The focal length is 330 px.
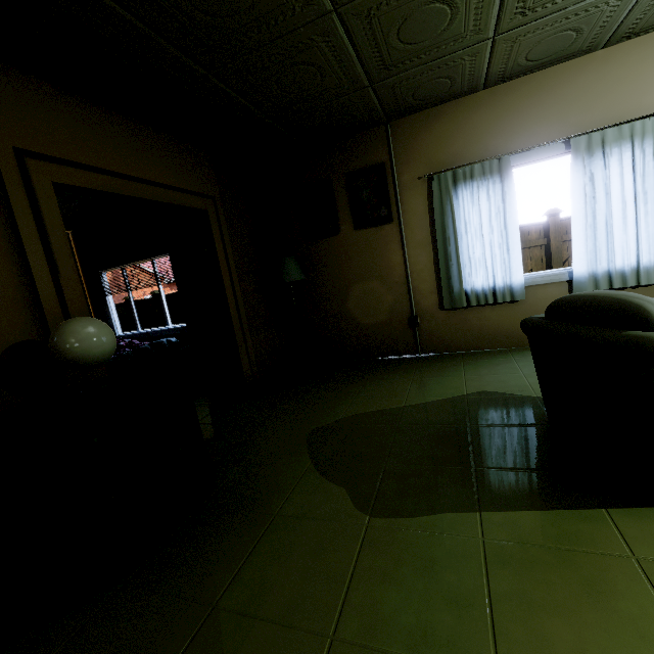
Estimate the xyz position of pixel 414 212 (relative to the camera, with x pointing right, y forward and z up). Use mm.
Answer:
(1041, 3895, 1369)

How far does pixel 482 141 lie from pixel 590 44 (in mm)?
1049

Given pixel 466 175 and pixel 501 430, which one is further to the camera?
pixel 466 175

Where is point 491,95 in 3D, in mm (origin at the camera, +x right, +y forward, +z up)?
(1711, 3412, 2415)

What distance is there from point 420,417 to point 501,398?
687 millimetres

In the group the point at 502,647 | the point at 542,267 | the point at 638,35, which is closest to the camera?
the point at 502,647

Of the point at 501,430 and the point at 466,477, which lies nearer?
the point at 466,477

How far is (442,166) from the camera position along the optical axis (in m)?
3.69

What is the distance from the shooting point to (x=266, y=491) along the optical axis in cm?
196

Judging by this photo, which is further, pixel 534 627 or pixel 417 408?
pixel 417 408

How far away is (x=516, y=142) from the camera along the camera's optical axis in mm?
3416

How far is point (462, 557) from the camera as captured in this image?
131cm

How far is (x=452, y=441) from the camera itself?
2.12 m

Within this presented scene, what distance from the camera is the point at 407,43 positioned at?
2480mm

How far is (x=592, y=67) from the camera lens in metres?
3.10

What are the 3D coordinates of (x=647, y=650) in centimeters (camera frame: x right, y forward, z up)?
(91, 92, -91)

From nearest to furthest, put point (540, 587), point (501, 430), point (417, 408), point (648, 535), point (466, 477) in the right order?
1. point (540, 587)
2. point (648, 535)
3. point (466, 477)
4. point (501, 430)
5. point (417, 408)

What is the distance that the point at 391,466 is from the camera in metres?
1.98

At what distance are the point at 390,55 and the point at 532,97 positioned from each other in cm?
173

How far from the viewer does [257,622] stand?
3.92ft

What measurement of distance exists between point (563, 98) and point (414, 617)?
4.36m

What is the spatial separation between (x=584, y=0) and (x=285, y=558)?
4.05 metres

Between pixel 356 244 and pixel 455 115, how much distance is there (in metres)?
1.73
